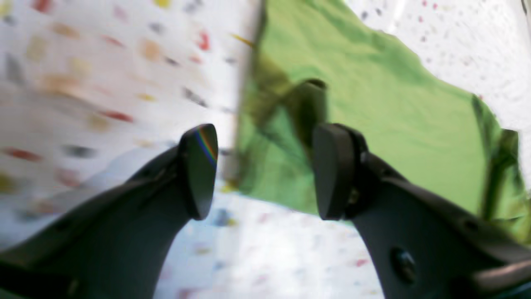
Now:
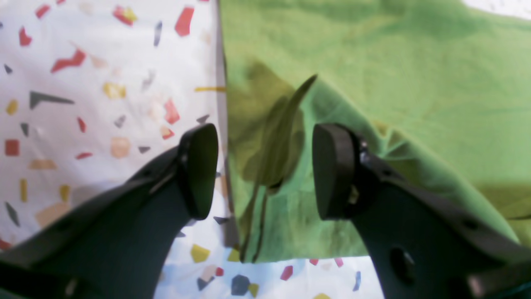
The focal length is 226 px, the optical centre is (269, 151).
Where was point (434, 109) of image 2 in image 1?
[387, 126]
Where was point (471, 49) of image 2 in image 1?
[416, 96]
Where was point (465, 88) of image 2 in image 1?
[408, 120]
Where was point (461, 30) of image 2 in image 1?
[413, 80]
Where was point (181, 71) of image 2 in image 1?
[224, 16]
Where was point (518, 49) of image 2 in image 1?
[441, 108]
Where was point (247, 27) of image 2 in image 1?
[282, 9]
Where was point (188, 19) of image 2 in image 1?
out of view
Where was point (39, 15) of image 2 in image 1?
out of view
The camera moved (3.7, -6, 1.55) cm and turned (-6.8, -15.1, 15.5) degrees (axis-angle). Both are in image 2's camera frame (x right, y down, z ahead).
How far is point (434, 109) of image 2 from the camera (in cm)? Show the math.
Match in image 1: (387, 126)
Lens distortion: small
Corrected for the turn = (387, 126) rotated by (6.8, 15.1, -15.5) degrees = (464, 43)
Disparity in y = 43 - 109 = -66 px
Pixels from centre = 43 - 151 = -108 px
Depth = (focal length * move down - pixels from centre * move ahead) / disparity = (226 * (-6) - (-108) * 1.55) / (-66) = (-1356 - (-167.4)) / (-66) = -1188.6 / (-66) = 18.0 cm
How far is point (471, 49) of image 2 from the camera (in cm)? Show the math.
Match in image 1: (416, 96)
Lens distortion: small
Corrected for the turn = (416, 96) rotated by (6.8, 15.1, -15.5) degrees = (500, -11)
Disparity in y = -11 - 49 = -60 px
Pixels from centre = -11 - 151 = -162 px
Depth = (focal length * move down - pixels from centre * move ahead) / disparity = (226 * (-6) - (-162) * 1.55) / (-60) = (-1356 - (-251.1)) / (-60) = -1104.9 / (-60) = 18.4 cm
